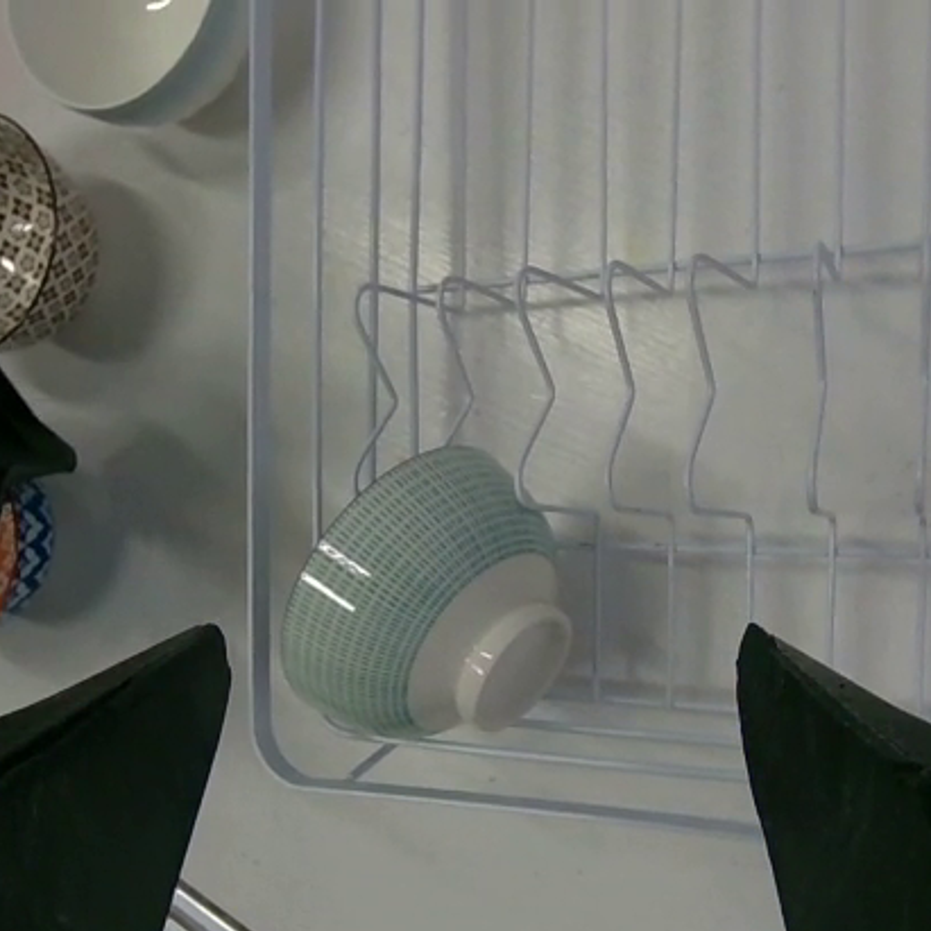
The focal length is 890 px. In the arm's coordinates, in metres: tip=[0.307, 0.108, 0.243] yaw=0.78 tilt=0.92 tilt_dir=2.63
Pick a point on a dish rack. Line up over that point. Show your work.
Dish rack: at (812, 295)
Going straight down, the gripper lands at: (696, 581)
Offset right in the picture ≈ 0.045 m
Offset up in the picture ≈ 0.113 m
Picture right, in the arm's axes = (cos(yaw), sin(yaw)) = (cos(0.78), sin(0.78)) = (0.711, 0.703)
Picture up, in the arm's axes = (-sin(yaw), cos(yaw)) = (-0.703, 0.711)
Move = offset right · picture right + offset up · picture up = 0.045 · (0.711, 0.703) + 0.113 · (-0.703, 0.711) = (-0.047, 0.112) m
New position = tip + move = (0.307, 0.108) + (-0.047, 0.112) = (0.260, 0.220) m
Length of the move = √((-0.047)² + 0.112²) = 0.121 m
Lined up before moving (within 0.02 m)? 0.121 ≥ 0.02, so no
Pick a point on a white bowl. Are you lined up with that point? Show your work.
White bowl: at (125, 62)
Going straight down, the gripper lands at: (696, 581)
Offset right in the picture ≈ -0.269 m
Offset up in the picture ≈ 0.250 m
Picture right, in the arm's axes = (cos(yaw), sin(yaw)) = (cos(0.78), sin(0.78)) = (0.711, 0.703)
Picture up, in the arm's axes = (-sin(yaw), cos(yaw)) = (-0.703, 0.711)
Move = offset right · picture right + offset up · picture up = -0.269 · (0.711, 0.703) + 0.250 · (-0.703, 0.711) = (-0.367, -0.011) m
New position = tip + move = (0.307, 0.108) + (-0.367, -0.011) = (-0.060, 0.097) m
Length of the move = √((-0.367)² + (-0.011)²) = 0.367 m
Lined up (within 0.02 m)? 0.367 ≥ 0.02, so no
